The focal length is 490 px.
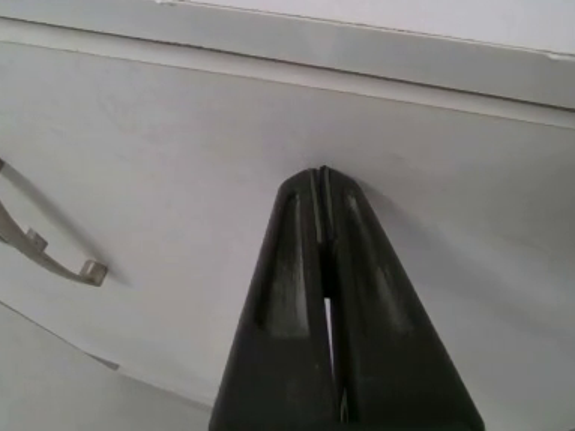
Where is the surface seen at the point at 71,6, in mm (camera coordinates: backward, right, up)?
(-116, -52, 50)

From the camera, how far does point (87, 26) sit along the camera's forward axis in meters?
0.119

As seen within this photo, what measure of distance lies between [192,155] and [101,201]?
0.070 metres

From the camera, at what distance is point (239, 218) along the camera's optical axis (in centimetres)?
17.2

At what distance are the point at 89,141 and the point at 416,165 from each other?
105mm

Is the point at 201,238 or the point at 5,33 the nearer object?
the point at 5,33

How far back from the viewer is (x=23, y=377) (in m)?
0.960

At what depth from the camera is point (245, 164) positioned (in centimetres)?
14.4

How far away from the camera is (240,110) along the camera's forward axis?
0.409 feet

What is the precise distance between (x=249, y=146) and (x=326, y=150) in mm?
22

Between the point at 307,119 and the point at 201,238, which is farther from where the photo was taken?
the point at 201,238

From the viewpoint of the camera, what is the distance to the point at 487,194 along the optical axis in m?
0.122

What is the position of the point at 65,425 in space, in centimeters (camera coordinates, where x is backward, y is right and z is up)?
(-91.0, -41.5, -39.1)

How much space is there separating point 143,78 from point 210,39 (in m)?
0.024

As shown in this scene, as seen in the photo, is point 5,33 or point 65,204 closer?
point 5,33

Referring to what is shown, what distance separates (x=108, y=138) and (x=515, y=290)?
0.136 meters

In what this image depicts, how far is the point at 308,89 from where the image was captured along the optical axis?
112mm

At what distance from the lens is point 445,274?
16.0 cm

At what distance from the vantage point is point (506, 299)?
0.522 ft

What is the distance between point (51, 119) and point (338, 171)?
9.5 cm

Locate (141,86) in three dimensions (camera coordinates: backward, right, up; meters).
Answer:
(-0.129, -0.039, 0.034)
